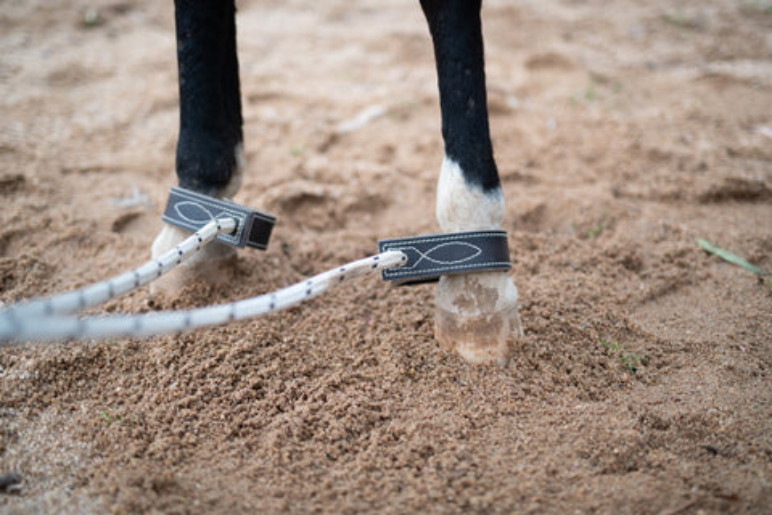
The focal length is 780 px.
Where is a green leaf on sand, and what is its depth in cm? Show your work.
Position in the image: (729, 256)
Endpoints: (697, 240), (767, 274)
Size in the image = sqrt((767 - 697)^2 + (274 - 240)^2) = 78 px
True size: about 8.5 cm
Depth = focal length * true size / size in the image = 780 * 8.5 / 78 = 85.0 cm
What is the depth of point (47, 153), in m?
1.04
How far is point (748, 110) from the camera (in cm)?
117.6
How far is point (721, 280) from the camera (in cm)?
79.8
